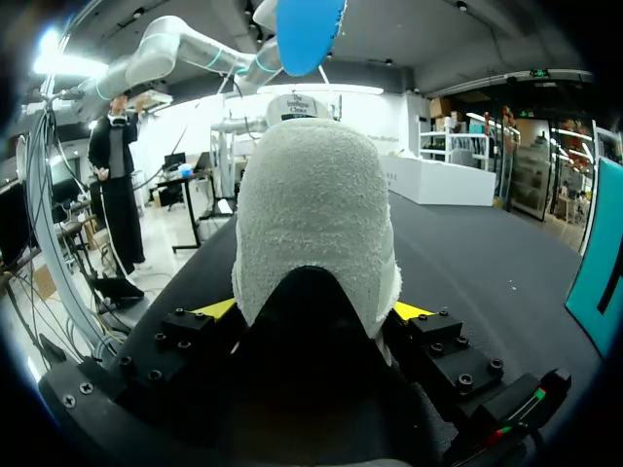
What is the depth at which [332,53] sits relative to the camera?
3312 mm

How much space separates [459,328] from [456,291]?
10.8cm

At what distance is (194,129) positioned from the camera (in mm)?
4036

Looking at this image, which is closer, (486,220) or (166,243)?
(486,220)

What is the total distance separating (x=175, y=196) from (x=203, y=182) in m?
1.998

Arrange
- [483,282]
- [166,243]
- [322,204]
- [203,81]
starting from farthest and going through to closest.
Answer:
[203,81] > [166,243] > [483,282] > [322,204]

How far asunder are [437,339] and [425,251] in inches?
7.09

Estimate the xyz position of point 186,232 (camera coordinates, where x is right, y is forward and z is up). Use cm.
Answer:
(-166.7, 236.0, -3.3)

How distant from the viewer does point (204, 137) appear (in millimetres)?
4144

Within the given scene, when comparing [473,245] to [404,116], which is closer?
[473,245]

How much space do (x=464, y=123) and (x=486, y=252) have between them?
15.128ft

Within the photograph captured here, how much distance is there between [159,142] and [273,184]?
6116 millimetres

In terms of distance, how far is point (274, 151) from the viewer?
75 millimetres

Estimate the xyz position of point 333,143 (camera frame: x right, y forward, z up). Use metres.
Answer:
(0.008, 0.073, 0.032)

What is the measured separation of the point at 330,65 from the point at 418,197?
5025 millimetres

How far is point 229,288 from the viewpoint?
0.168 metres

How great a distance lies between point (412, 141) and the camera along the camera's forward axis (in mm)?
4412

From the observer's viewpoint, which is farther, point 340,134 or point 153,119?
point 153,119

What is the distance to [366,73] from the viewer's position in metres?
3.811

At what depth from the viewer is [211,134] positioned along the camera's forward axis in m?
1.742

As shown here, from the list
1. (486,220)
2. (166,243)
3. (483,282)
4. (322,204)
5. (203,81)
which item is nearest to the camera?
(322,204)

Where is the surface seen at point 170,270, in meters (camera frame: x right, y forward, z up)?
(-1.279, 1.513, -0.373)

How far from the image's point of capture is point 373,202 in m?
0.077
